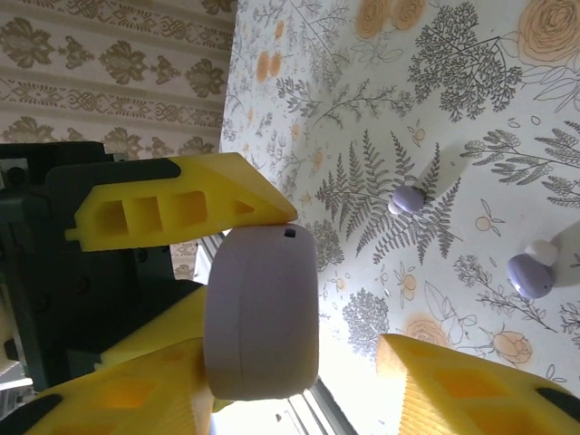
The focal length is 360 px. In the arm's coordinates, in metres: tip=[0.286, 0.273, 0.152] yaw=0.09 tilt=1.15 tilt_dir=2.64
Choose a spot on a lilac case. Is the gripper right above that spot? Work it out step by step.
Lilac case: pixel (260, 322)
Where the gripper would land: (297, 352)
Offset right in the picture ≈ 0.008 m (measured in the arm's xy plane; from this camera angle, the point appears left of the landing spot)
Offset up in the picture ≈ 0.010 m
Picture right, in the arm's axes = (cos(yaw), sin(yaw)) = (cos(0.09), sin(0.09)) = (0.996, 0.090)
Picture up, in the arm's axes = (-sin(yaw), cos(yaw)) = (-0.090, 0.996)
Move = offset right × picture right + offset up × picture up = 0.008 × (0.996, 0.090) + 0.010 × (-0.090, 0.996) = (0.007, 0.011) m
Goal = tip + move = (0.286, 0.273) + (0.007, 0.011) = (0.293, 0.284) m
Distance to move = √(0.007² + 0.011²) = 0.013 m
Lined up (within 0.02 m)? 0.013 < 0.02, so yes
